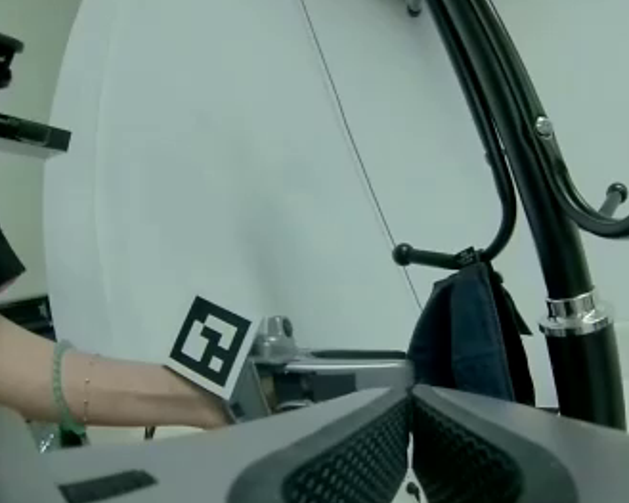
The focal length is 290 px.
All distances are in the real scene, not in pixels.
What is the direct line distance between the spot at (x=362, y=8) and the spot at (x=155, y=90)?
1084 millimetres
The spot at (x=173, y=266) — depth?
581 millimetres
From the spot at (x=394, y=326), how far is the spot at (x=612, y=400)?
715 millimetres
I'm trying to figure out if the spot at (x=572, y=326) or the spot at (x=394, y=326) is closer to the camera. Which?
the spot at (x=572, y=326)
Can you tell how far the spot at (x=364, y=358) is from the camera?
222 millimetres
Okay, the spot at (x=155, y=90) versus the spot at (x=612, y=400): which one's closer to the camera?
the spot at (x=612, y=400)
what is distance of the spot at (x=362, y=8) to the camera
1132 millimetres
